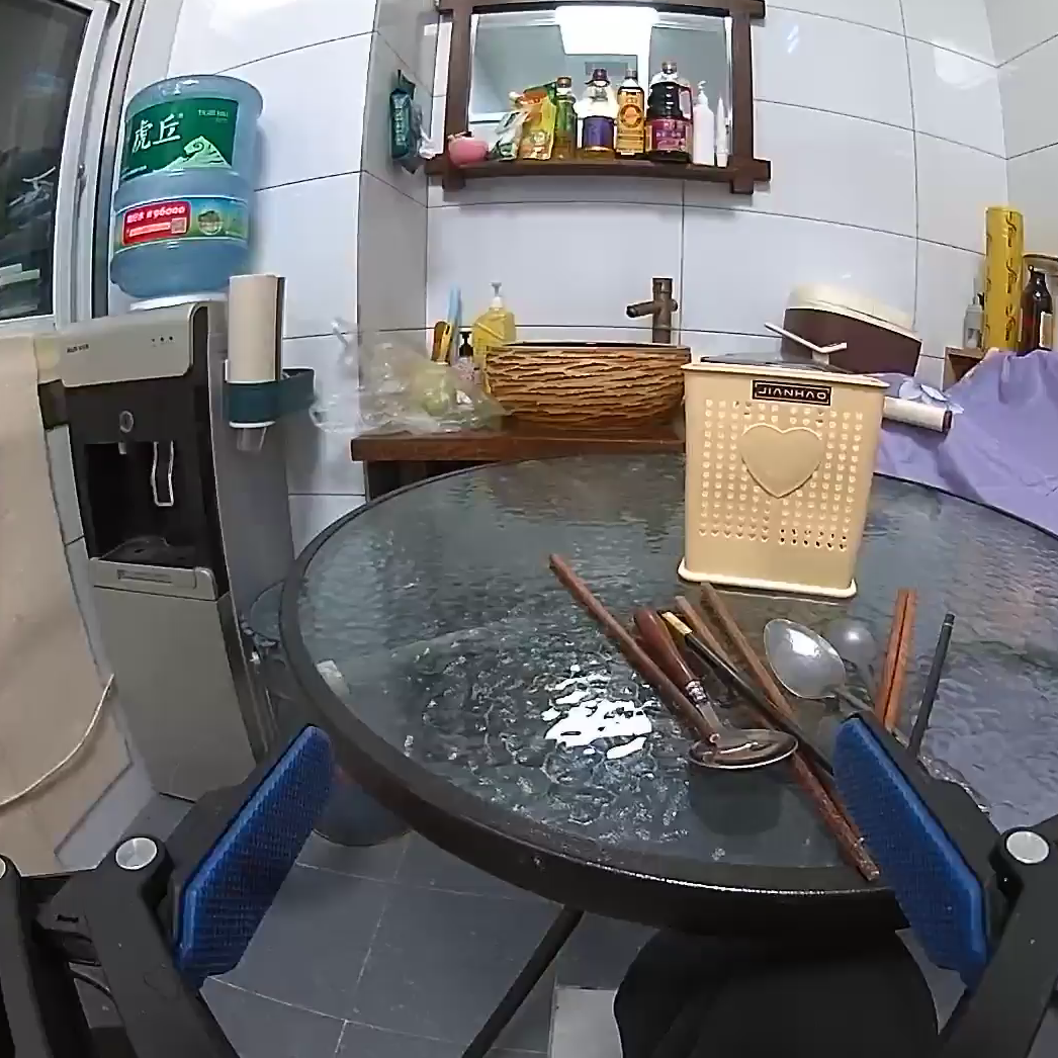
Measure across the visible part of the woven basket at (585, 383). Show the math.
Physical size ~ 14.0 cm
Edges: (587, 343), (587, 426)
Size in pixels = 426 - 343 = 83 px
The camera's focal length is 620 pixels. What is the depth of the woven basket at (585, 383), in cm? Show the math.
Depth = focal length * physical size / size in pixels = 620 * 14.0 / 83 = 104.6 cm
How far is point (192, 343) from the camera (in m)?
0.73
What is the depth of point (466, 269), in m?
1.33
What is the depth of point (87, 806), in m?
0.80
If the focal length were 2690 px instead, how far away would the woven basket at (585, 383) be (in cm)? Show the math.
Depth = focal length * physical size / size in pixels = 2690 * 14.0 / 83 = 453.7 cm
